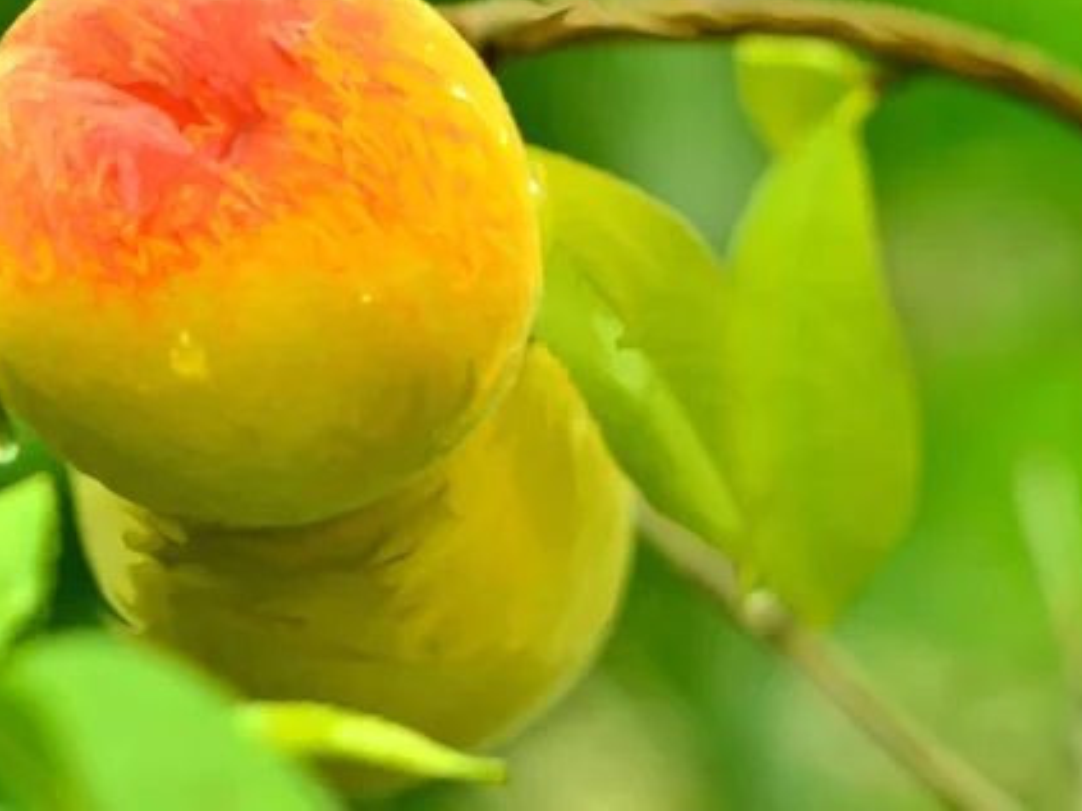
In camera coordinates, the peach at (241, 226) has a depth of 12.6 inches.
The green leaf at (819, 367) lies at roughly 14.9 inches from the camera.
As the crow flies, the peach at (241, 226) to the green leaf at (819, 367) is 3.6 inches.
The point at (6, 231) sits 12.8 inches from the camera.
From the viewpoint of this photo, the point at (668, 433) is 14.7 inches away.
